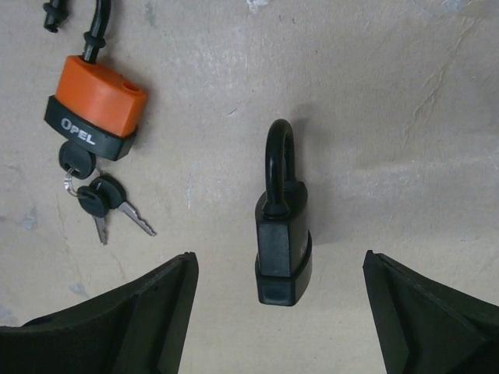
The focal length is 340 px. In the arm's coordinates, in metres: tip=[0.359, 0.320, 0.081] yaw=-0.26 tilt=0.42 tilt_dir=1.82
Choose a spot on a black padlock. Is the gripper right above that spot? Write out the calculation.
Black padlock: pixel (283, 241)
Going straight down, the gripper lands at: (286, 238)
Error right in the image ~ -0.001 m
Error up in the image ~ -0.002 m
Image right, in the arm's axes = (cos(yaw), sin(yaw)) = (cos(-0.26), sin(-0.26)) = (0.966, -0.257)
Image up, in the arm's axes = (-sin(yaw), cos(yaw)) = (0.257, 0.966)
Move = error right * image right + error up * image up = -0.001 * (0.966, -0.257) + (-0.002) * (0.257, 0.966) = (-0.001, -0.002) m
Goal = tip + move = (0.359, 0.320) + (-0.001, -0.002) = (0.358, 0.318) m
Length of the move = sqrt((-0.001)**2 + (-0.002)**2) = 0.002 m
Lined up (within 0.02 m)? 0.002 < 0.02, so yes
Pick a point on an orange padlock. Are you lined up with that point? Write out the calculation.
Orange padlock: pixel (95, 100)
Going straight down, the gripper lands at: (286, 238)
Error right in the image ~ -0.108 m
Error up in the image ~ 0.053 m
Image right, in the arm's axes = (cos(yaw), sin(yaw)) = (cos(-0.26), sin(-0.26)) = (0.966, -0.257)
Image up, in the arm's axes = (-sin(yaw), cos(yaw)) = (0.257, 0.966)
Move = error right * image right + error up * image up = -0.108 * (0.966, -0.257) + 0.053 * (0.257, 0.966) = (-0.091, 0.079) m
Goal = tip + move = (0.359, 0.320) + (-0.091, 0.079) = (0.268, 0.399) m
Length of the move = sqrt((-0.091)**2 + 0.079**2) = 0.121 m
Lined up (within 0.02 m)? 0.121 >= 0.02, so no
